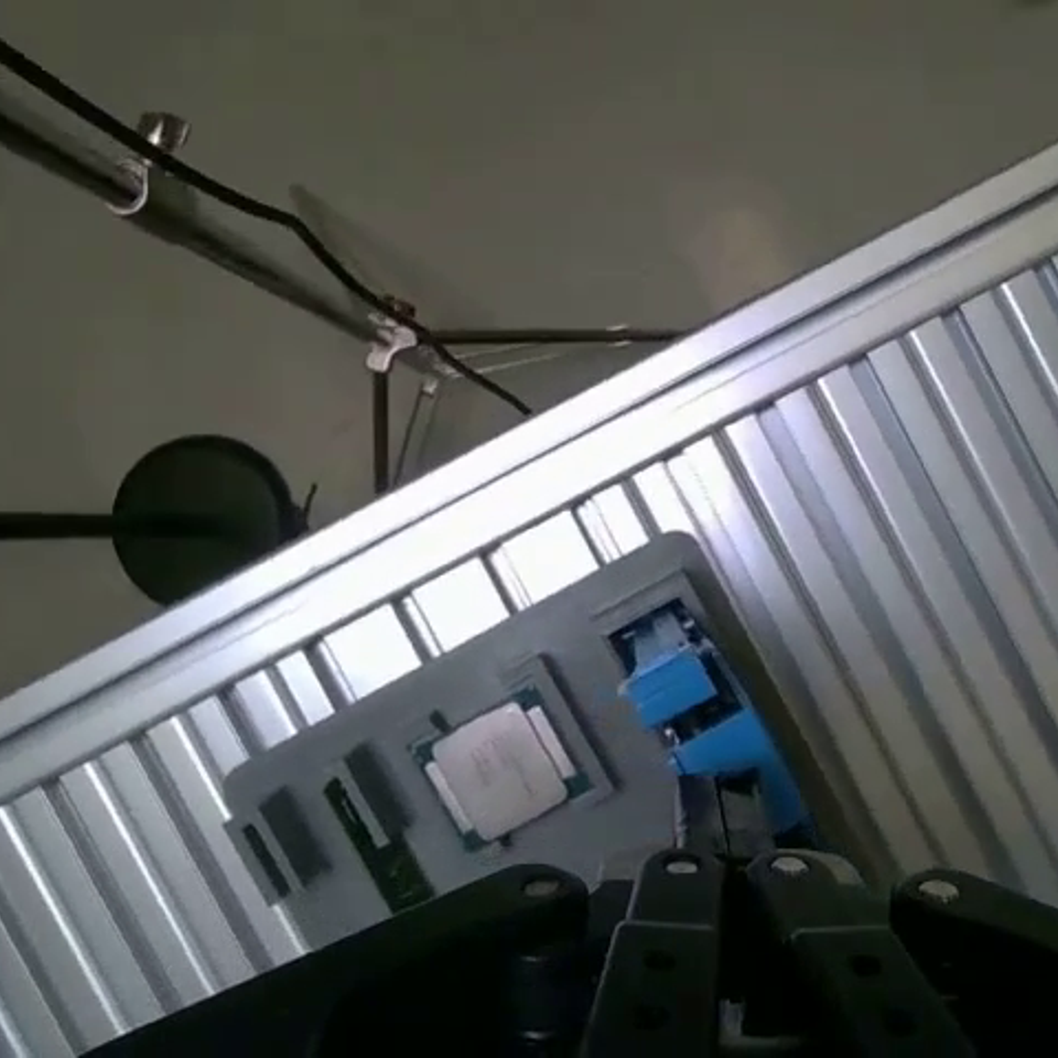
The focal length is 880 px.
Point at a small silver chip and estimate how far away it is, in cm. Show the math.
Location: (497, 772)
Opposite edges: (444, 801), (557, 740)
Apparent size = √((557 − 444)² + (801 − 740)²) = 128 px
True size ≈ 4.7 cm
Depth = focal length × true size ÷ apparent size = 880 × 4.7 ÷ 128 = 32.3 cm
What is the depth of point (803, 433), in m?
0.336
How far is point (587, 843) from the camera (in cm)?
32.8
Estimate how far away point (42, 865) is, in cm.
33.8
